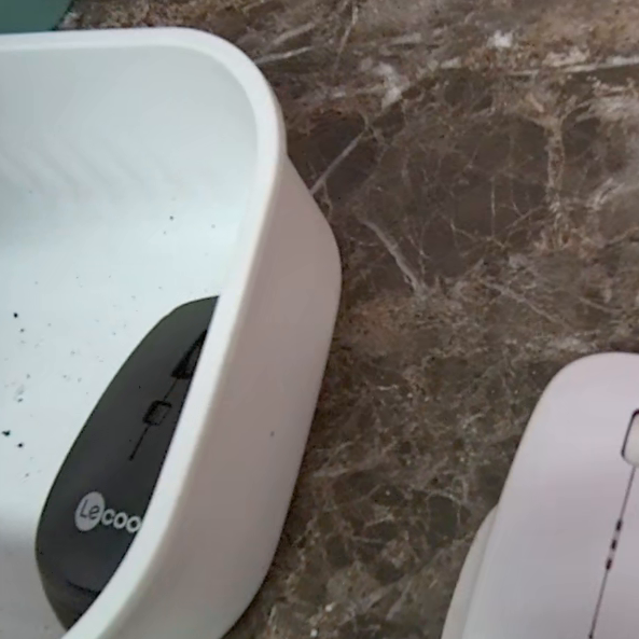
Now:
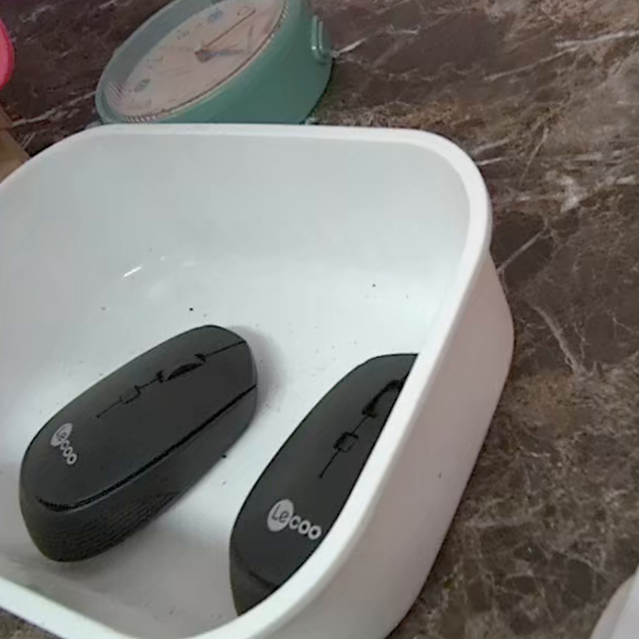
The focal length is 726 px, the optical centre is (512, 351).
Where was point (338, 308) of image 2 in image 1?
[133, 251]
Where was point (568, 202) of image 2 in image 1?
[389, 94]
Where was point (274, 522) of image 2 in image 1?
[83, 520]
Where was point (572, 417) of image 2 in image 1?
[418, 341]
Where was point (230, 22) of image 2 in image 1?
out of view
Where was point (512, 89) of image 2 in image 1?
out of view
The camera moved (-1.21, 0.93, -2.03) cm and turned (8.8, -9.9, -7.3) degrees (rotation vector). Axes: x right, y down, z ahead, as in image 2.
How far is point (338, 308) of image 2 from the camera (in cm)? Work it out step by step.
In image 1: (133, 251)
Lens distortion: small, but non-square pixels can throw off triangulation
Depth ≈ 30.1 cm
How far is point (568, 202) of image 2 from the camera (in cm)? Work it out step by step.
In image 1: (389, 94)
Lens distortion: small, but non-square pixels can throw off triangulation
Depth ≈ 29.7 cm
